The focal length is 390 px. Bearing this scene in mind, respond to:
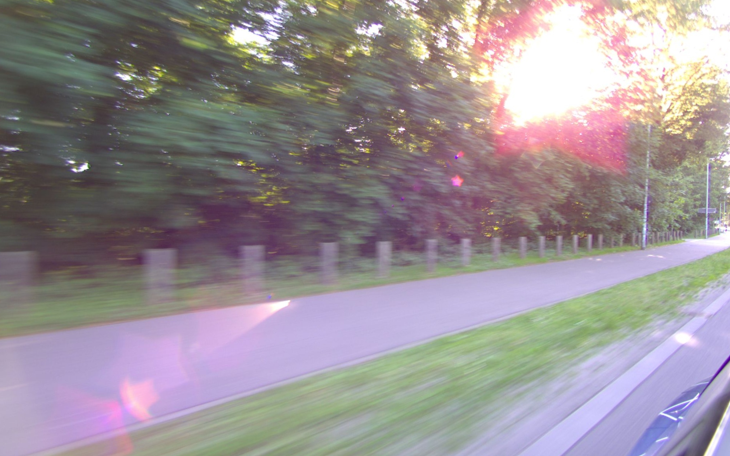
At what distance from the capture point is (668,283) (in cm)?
922

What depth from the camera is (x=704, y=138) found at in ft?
89.2

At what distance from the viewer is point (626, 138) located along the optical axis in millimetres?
21106

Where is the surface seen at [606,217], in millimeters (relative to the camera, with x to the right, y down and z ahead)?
(11362, -489, 18216)

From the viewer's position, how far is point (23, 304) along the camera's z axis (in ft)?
17.8

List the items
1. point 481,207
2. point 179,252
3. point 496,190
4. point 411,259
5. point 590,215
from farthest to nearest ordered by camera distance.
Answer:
1. point 590,215
2. point 481,207
3. point 496,190
4. point 411,259
5. point 179,252

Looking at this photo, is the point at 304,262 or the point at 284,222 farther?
the point at 284,222

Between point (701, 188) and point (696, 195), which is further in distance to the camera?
point (701, 188)

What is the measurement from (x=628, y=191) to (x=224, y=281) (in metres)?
20.8

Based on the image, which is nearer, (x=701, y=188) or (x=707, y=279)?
(x=707, y=279)

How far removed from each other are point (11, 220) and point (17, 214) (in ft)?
4.54

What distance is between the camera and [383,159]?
981 cm

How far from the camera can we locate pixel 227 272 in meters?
7.50

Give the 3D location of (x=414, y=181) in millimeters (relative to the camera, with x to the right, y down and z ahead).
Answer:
(1223, -1116, 9549)

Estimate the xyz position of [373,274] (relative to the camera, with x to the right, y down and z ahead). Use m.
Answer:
(0.21, 1.07, 9.17)

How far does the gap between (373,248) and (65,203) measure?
7162mm

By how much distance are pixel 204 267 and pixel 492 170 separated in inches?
522

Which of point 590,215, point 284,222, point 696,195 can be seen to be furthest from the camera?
point 696,195

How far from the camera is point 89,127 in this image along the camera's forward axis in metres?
6.97

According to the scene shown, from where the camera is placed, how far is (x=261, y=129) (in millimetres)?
7052

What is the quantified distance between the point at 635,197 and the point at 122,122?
22.4m

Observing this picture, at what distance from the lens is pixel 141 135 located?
17.3 ft

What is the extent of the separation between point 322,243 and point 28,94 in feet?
20.2
